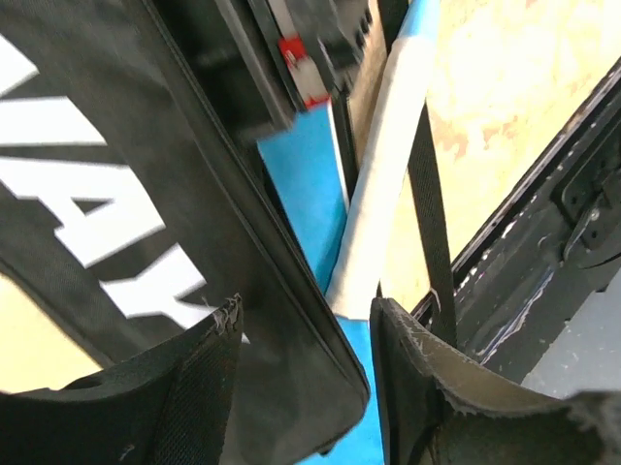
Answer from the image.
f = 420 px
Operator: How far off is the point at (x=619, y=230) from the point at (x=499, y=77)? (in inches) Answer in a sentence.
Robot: The 3D distance between the point at (x=499, y=77) and the point at (x=619, y=230) comes to 7 inches.
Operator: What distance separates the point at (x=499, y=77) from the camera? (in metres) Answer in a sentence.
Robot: The distance between the lens and the point at (x=499, y=77) is 0.28 metres.
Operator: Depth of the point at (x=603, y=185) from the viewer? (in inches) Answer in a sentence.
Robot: In this image, the depth of the point at (x=603, y=185) is roughly 12 inches.
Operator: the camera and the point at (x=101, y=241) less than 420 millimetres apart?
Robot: yes
